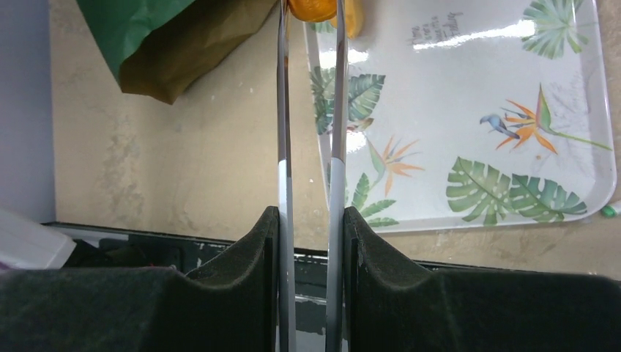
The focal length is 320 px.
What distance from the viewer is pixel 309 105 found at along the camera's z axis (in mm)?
441

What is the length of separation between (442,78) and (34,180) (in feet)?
2.605

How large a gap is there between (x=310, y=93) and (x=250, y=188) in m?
0.166

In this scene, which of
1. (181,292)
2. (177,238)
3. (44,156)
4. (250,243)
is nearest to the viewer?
(181,292)

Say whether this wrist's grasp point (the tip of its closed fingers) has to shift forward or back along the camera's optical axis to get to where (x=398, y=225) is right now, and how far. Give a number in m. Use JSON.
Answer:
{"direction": "forward", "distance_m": 0.246}

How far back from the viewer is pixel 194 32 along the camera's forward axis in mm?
497

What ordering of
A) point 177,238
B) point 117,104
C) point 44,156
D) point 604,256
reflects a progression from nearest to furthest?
1. point 604,256
2. point 177,238
3. point 117,104
4. point 44,156

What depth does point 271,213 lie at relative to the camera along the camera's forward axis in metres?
0.132

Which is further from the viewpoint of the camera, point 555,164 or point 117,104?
point 117,104

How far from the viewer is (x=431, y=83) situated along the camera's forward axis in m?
0.376

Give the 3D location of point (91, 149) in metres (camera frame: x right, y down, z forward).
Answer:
(-0.437, -0.060, 0.607)

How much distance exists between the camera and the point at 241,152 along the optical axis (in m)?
0.485

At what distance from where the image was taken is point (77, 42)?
610 millimetres

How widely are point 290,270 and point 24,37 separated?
2.696 feet

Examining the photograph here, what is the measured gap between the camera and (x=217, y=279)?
68mm

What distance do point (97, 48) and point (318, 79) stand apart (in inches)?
18.33

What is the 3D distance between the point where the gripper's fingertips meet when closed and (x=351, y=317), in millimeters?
64

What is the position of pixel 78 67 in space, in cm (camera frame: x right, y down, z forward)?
(-46.6, -22.0, 61.2)

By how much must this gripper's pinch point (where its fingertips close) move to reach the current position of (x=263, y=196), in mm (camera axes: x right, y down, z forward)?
(-78, 9, 325)

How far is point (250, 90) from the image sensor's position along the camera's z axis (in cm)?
47.4

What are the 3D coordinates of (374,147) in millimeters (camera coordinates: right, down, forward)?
(74, -42, 405)

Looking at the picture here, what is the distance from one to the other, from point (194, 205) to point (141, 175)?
12.8 centimetres

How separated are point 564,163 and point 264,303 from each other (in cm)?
38.0

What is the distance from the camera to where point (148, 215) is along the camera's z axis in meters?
0.560

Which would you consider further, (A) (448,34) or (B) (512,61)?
(A) (448,34)

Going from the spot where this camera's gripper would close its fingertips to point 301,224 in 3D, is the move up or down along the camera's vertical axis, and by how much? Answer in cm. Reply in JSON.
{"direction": "down", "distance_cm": 4.7}

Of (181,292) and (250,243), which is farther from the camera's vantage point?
(250,243)
